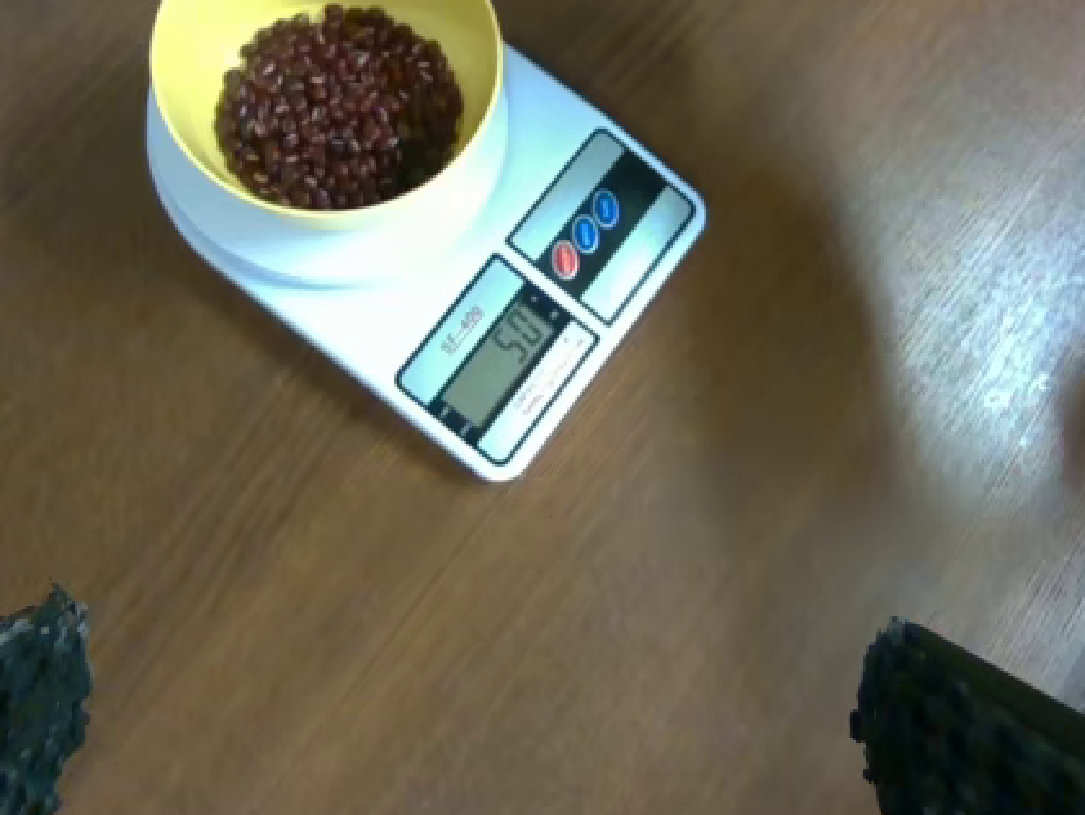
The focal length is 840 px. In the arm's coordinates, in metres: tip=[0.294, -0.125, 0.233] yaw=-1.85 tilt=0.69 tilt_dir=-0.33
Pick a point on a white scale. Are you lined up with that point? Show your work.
White scale: pixel (472, 321)
Going straight down, the gripper lands at: (457, 592)
Error right in the picture ~ 0.004 m
Error up in the picture ~ 0.106 m
Picture right, in the arm's axes = (cos(yaw), sin(yaw)) = (cos(-1.85), sin(-1.85)) = (-0.276, -0.961)
Picture up, in the arm's axes = (-sin(yaw), cos(yaw)) = (0.961, -0.276)
Move = error right * picture right + error up * picture up = 0.004 * (-0.276, -0.961) + 0.106 * (0.961, -0.276) = (0.101, -0.033) m
Goal = tip + move = (0.294, -0.125) + (0.101, -0.033) = (0.395, -0.158) m
Distance to move = sqrt(0.101**2 + (-0.033)**2) = 0.106 m
Lined up (within 0.02 m)? 0.106 >= 0.02, so no
